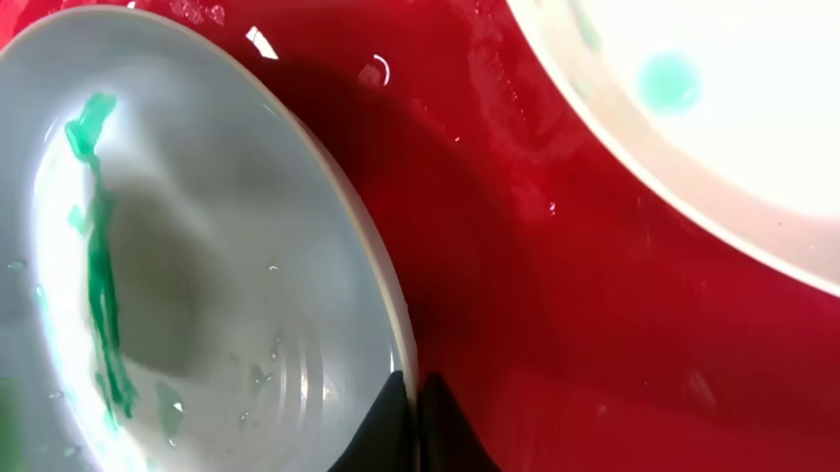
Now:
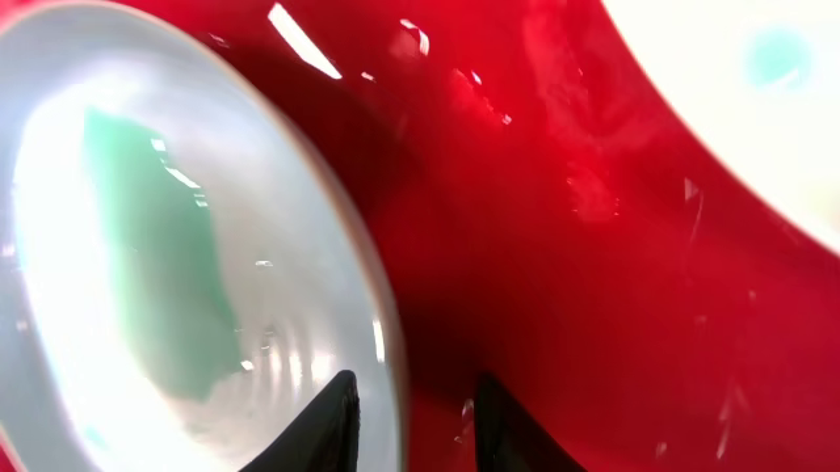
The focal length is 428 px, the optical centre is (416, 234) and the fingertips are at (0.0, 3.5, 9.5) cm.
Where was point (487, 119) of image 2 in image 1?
[443, 138]
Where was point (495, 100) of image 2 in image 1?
[447, 123]
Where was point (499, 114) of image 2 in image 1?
[451, 135]
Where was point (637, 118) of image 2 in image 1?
[562, 134]
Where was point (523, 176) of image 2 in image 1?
[473, 185]
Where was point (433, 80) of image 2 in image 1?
[396, 106]
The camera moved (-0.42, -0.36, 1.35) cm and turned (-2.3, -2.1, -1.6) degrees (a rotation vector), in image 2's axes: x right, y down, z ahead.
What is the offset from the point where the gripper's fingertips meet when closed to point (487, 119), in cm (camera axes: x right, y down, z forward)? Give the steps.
Same point in image 1: (443, 138)
Lens distortion: small
Without the rotation = (443, 138) rotated by (2.3, 2.1, 1.6) degrees = (462, 120)
Disparity in x = 462 - 487 = -25 px
Pixels from centre = 462 - 416 = 46 px
Depth = (focal length × move right - pixels from centre × move ahead) / disparity = (428 × (-0.42) - 46 × 1.35) / (-25) = (-179.76 - 62.1) / (-25) = -241.86 / (-25) = 9.7 cm
Right of the camera = (x - centre x) × depth / focal length = (487 - 416) × 9.7 / 428 = 1.6 cm
Down from the camera = (y - centre y) × depth / focal length = (119 - 234) × 9.7 / 428 = -2.6 cm
Offset = (right, down, depth) - fingertips = (1.6, -2.6, 9.7) - (0.0, 3.5, 9.5) = (1.6, -6.1, 0.2) cm
Would the fingertips close on that exact spot? no
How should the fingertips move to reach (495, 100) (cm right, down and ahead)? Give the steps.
Same point in image 1: (447, 123)
Lens distortion: small
Without the rotation = (447, 123) rotated by (2.3, 2.1, 1.6) degrees = (467, 105)
Disparity in x = 467 - 495 = -28 px
Pixels from centre = 467 - 416 = 51 px
Depth = (focal length × move right - pixels from centre × move ahead) / disparity = (428 × (-0.42) - 51 × 1.35) / (-28) = (-179.76 - 68.85) / (-28) = -248.61 / (-28) = 8.9 cm
Right of the camera = (x - centre x) × depth / focal length = (495 - 416) × 8.9 / 428 = 1.6 cm
Down from the camera = (y - centre y) × depth / focal length = (100 - 234) × 8.9 / 428 = -2.8 cm
Offset = (right, down, depth) - fingertips = (1.6, -2.8, 8.9) - (0.0, 3.5, 9.5) = (1.6, -6.3, -0.6) cm
Would the fingertips close on that exact spot? no
